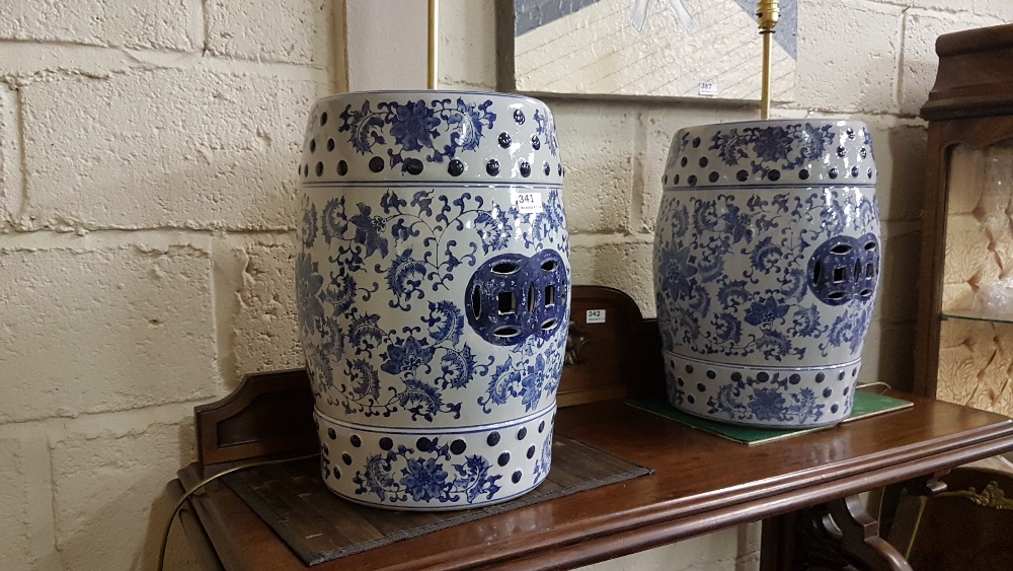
[INFO] farther of the green felt mat near (768, 435) and the porcelain garden stool body near (433, 295): the green felt mat
[INFO] the porcelain garden stool body near (433, 295) width: 0.3 meters
